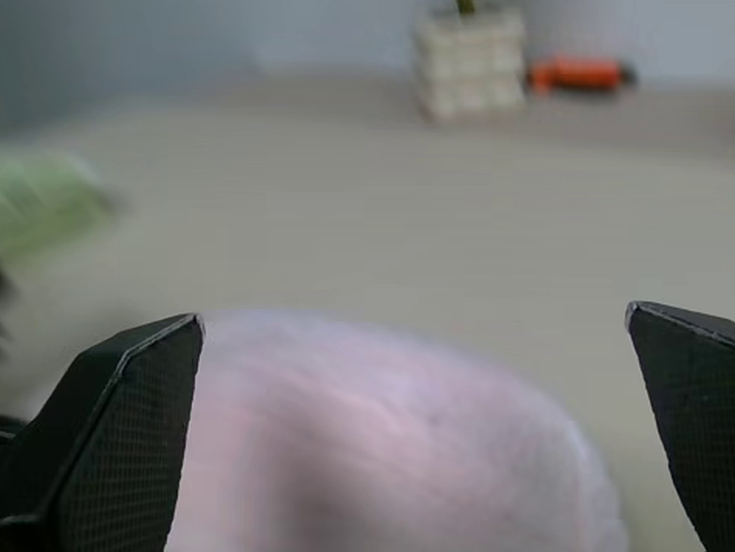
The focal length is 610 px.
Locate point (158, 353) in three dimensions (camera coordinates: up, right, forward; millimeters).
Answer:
(-10, -28, 80)

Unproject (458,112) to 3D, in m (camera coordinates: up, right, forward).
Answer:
(0.146, 0.081, 0.550)

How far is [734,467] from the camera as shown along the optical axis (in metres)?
0.072

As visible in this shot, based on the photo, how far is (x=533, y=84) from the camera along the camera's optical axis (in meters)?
0.619

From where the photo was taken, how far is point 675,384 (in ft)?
0.284

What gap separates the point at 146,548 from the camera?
0.072 meters

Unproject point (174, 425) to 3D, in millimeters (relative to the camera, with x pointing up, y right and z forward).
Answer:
(-21, -27, 84)

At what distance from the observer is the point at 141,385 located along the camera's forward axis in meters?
0.073

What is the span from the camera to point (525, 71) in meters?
0.630

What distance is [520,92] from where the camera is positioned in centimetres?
55.5

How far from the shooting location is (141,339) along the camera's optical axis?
79 mm

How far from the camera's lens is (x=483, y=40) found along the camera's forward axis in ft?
1.721
